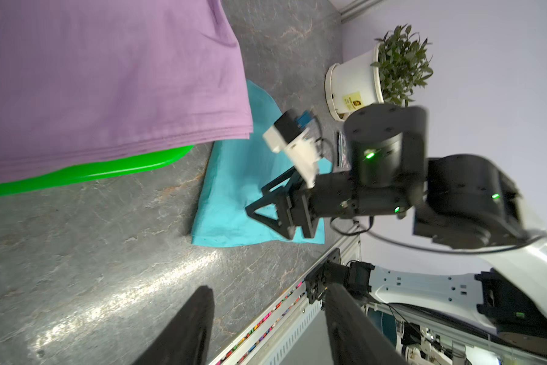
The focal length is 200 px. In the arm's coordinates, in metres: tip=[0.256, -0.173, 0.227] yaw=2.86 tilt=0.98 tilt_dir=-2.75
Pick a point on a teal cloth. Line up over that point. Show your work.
Teal cloth: at (238, 165)
Spot straight below the gripper: (125, 237)
Offset right in the image ≈ 0.149 m
Offset up in the image ≈ 0.091 m
Image right, in the arm's axes = (cos(yaw), sin(yaw)) = (cos(2.86), sin(2.86)) = (-0.961, 0.278)
Image up, in the arm's axes = (-sin(yaw), cos(yaw)) = (-0.278, -0.961)
Move = offset right * image right + offset up * image up = 0.149 * (-0.961, 0.278) + 0.091 * (-0.278, -0.961) = (-0.168, -0.046) m
Target = tip + move = (0.256, -0.173) + (-0.168, -0.046) = (0.088, -0.219) m
Distance to move = sqrt((-0.168)^2 + (-0.046)^2) = 0.174 m
Lined up to begin with (within 0.02 m)? 0.174 >= 0.02, so no
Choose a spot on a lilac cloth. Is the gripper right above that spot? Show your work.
Lilac cloth: at (103, 80)
Spot straight below the gripper: (125, 237)
Offset right in the image ≈ -0.048 m
Offset up in the image ≈ 0.109 m
Image right, in the arm's axes = (cos(yaw), sin(yaw)) = (cos(2.86), sin(2.86)) = (-0.961, 0.278)
Image up, in the arm's axes = (-sin(yaw), cos(yaw)) = (-0.278, -0.961)
Move = offset right * image right + offset up * image up = -0.048 * (-0.961, 0.278) + 0.109 * (-0.278, -0.961) = (0.016, -0.118) m
Target = tip + move = (0.256, -0.173) + (0.016, -0.118) = (0.272, -0.291) m
Distance to move = sqrt(0.016^2 + (-0.118)^2) = 0.119 m
Lined up (within 0.02 m)? 0.119 >= 0.02, so no
